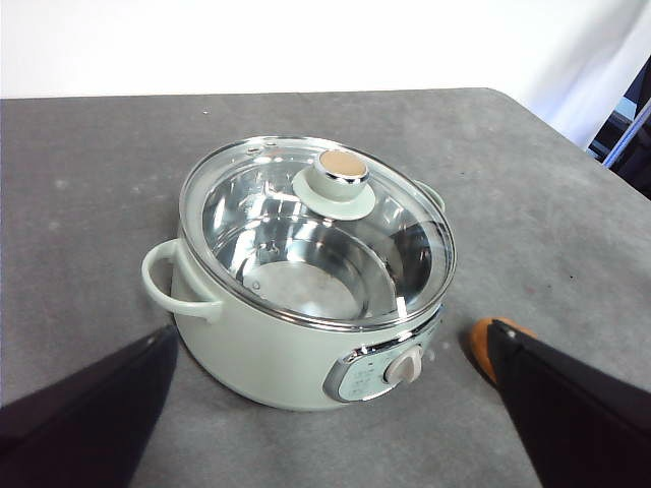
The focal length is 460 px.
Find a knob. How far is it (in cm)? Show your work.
Position in the image: (405, 368)
Edge pixels: (387, 383), (421, 355)
Apparent size = √((421 - 387)² + (383 - 355)²) = 44 px
Actual size ≈ 3.5 cm
Depth = focal length × actual size / apparent size = 460 × 3.5 / 44 = 36.6 cm
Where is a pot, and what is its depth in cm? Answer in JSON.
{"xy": [312, 256], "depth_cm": 52.1}
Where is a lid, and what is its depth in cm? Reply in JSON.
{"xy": [315, 233], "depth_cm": 50.7}
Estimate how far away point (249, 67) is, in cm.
79.7
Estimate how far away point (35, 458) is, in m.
0.077
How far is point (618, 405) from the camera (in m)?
0.084
